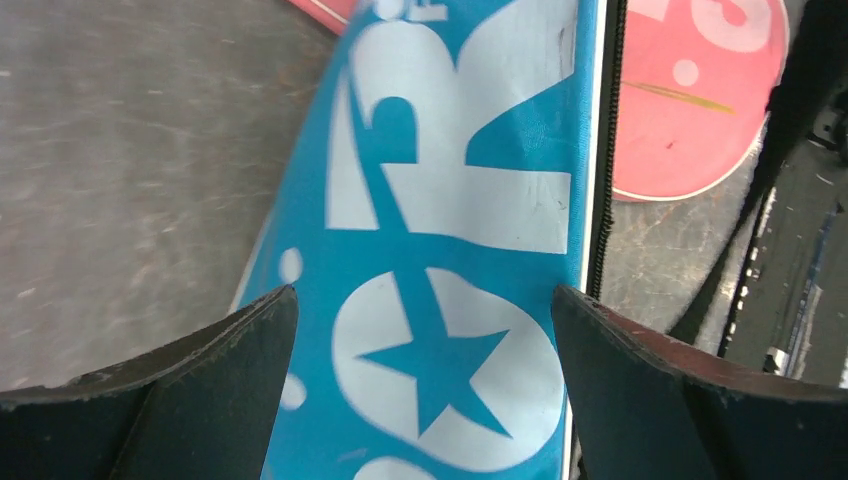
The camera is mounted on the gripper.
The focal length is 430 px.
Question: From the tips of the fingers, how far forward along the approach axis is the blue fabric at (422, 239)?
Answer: Roughly 2.7 cm.

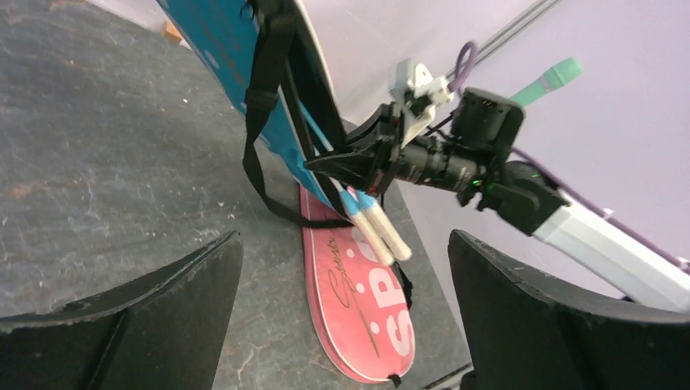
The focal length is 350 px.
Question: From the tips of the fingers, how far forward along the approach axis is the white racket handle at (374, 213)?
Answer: Roughly 22.4 cm.

